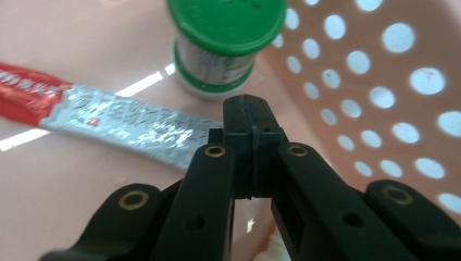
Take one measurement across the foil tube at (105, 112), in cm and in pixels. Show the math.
True size ≈ 2.0 cm
Edges: (98, 139), (111, 93)
Apparent size = √((111 - 98)² + (139 - 93)²) = 48 px
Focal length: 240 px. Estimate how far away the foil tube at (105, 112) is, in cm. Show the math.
Distance from the camera = focal length × true size / apparent size = 240 × 2.0 / 48 = 10.0 cm
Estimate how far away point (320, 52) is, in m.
0.10
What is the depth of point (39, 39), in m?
0.11
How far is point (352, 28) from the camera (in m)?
0.08
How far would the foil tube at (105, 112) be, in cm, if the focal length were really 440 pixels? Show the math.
Distance from the camera = focal length × true size / apparent size = 440 × 2.0 / 48 = 18.3 cm
